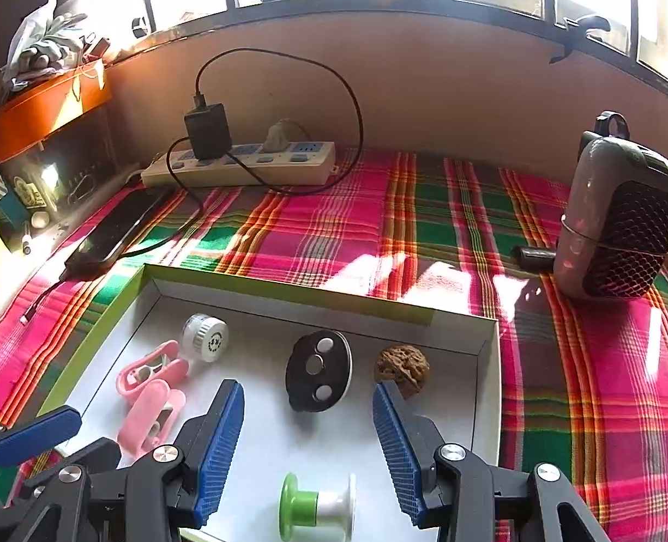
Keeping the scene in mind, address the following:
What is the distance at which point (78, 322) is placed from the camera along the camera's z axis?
22.6 cm

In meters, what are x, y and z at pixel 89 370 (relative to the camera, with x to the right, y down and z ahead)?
(-0.159, 0.062, 0.169)

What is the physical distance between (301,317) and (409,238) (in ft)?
0.423

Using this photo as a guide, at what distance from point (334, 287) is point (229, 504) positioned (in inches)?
6.24

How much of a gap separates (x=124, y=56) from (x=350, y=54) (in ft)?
1.206

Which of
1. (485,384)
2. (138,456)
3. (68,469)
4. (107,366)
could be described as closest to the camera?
(68,469)

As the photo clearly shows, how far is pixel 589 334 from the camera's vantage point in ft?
0.649

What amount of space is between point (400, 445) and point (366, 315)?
0.112m

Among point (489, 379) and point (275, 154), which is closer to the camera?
point (489, 379)

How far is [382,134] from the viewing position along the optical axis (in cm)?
42.4

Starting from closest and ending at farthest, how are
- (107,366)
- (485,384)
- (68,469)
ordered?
(68,469), (485,384), (107,366)

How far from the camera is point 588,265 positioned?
0.192m

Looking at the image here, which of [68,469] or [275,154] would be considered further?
[275,154]

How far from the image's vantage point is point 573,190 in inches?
7.60

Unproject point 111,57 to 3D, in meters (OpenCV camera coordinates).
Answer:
(-0.340, -0.359, 0.368)

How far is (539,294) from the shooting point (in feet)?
0.754

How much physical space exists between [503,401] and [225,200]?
326mm

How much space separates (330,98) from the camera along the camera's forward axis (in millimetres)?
404

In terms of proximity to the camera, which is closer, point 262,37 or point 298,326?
point 298,326

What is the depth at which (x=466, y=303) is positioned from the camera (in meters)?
0.226

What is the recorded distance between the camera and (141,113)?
1.477ft

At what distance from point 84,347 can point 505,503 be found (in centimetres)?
22.8

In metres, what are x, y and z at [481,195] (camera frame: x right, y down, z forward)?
(0.165, -0.087, 0.344)
